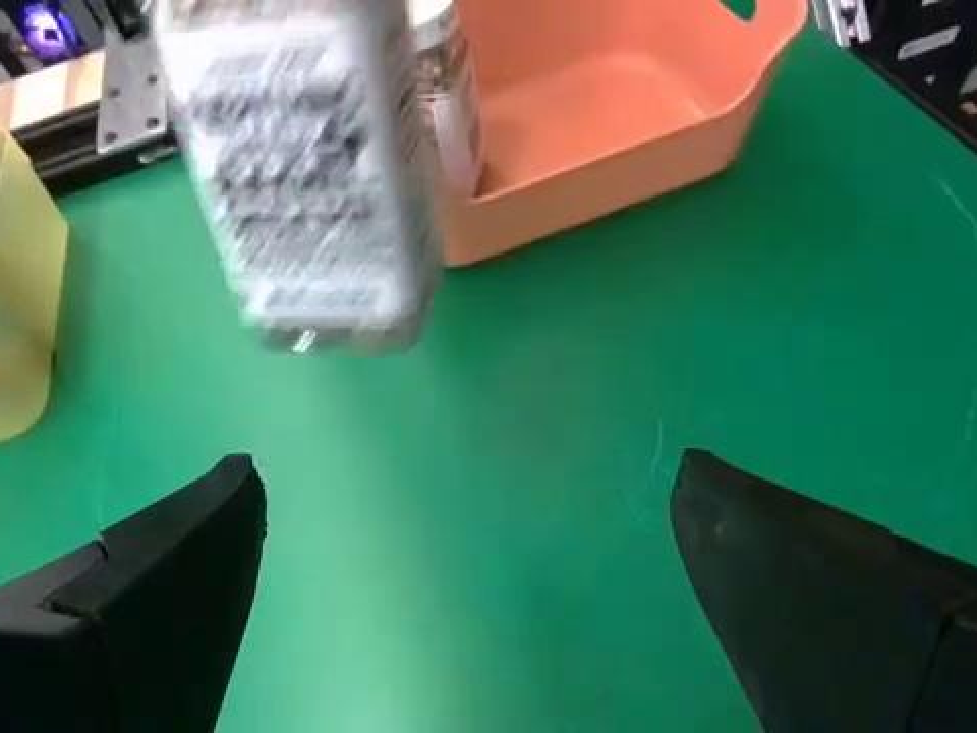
Q1. Where does the pink tray seen at (625, 82) sit, left or right, with respect to the gripper?
A1. Looks like right.

Q2. Follow the gripper's pointing line: does it get within 4.3 cm of the white-capped jar seen at (448, 88)?
A2. No.

Q3. Which vertical way does the arm shift, in its camera's picture, to aim straight at the pink tray seen at (625, 82)?
A3. That's a move up.

